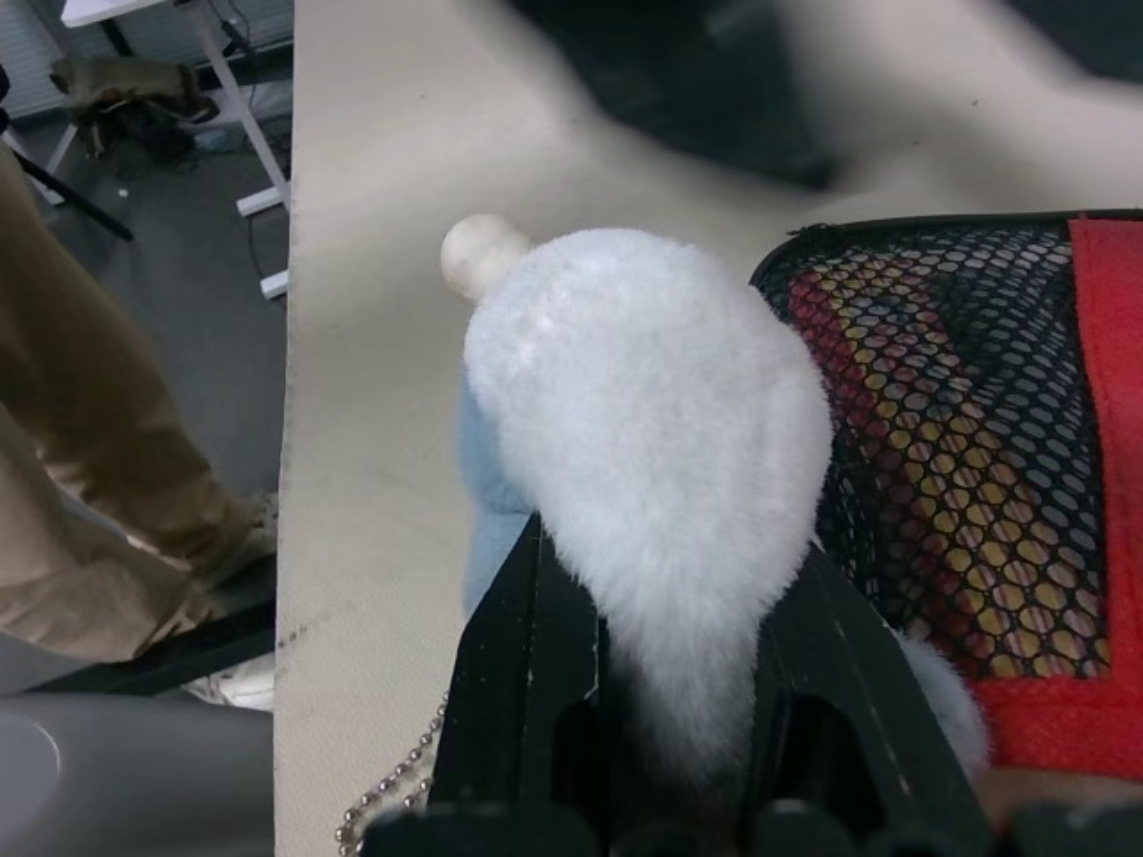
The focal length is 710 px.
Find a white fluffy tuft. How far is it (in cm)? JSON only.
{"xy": [652, 400], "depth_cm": 6.3}
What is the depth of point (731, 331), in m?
0.066
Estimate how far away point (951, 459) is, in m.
0.126
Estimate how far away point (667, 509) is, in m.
0.062
